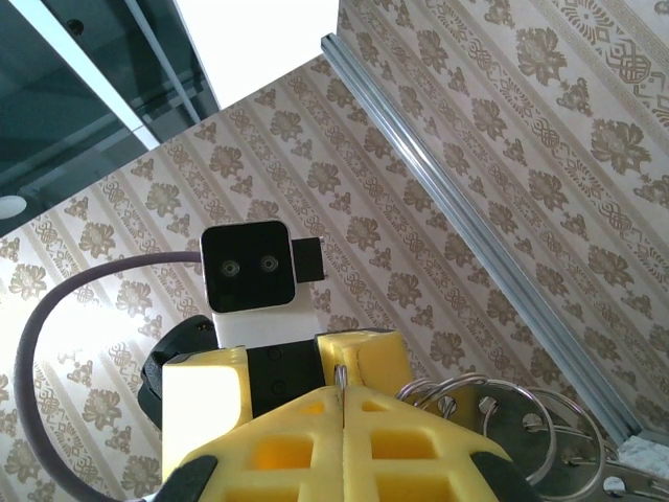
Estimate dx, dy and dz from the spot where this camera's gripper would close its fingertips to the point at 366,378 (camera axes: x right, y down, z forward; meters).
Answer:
(0.006, -0.002, 0.014)

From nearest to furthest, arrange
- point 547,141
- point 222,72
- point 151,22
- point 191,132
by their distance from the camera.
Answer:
1. point 547,141
2. point 191,132
3. point 222,72
4. point 151,22

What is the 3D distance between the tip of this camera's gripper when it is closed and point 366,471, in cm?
3.4

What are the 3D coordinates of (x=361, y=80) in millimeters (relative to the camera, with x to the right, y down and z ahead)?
(48, -349, 833)

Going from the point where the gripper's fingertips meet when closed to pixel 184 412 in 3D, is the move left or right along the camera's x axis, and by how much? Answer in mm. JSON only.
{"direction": "left", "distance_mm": 43}

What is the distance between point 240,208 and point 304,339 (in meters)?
0.64

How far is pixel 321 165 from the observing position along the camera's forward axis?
82.4cm

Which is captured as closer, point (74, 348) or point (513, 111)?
point (513, 111)

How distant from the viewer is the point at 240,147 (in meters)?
0.82

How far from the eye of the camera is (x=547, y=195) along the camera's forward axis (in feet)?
1.94

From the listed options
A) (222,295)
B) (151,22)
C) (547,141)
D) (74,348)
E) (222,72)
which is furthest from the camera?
(151,22)

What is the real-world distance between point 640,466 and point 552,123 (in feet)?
1.77

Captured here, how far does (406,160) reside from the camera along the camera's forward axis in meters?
0.83

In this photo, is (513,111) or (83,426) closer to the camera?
(513,111)

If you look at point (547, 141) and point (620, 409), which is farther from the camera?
point (620, 409)

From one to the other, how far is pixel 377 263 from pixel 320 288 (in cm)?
12.1

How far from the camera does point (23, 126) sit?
2595 millimetres

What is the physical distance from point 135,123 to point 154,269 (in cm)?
192.6

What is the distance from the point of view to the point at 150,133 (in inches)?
97.81

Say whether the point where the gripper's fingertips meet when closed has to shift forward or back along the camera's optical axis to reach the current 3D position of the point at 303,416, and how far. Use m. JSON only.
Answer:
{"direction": "back", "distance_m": 0.017}

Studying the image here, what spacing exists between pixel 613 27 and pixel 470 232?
0.44 meters

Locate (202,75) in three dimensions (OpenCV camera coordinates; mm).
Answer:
(-999, -1290, 2995)

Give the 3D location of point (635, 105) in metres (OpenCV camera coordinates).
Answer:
(0.299, -0.146, 0.406)

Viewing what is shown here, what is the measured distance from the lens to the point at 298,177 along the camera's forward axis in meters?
0.82

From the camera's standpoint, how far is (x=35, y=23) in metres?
1.64

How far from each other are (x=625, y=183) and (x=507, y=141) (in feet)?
0.57

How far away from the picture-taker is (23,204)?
9.198ft
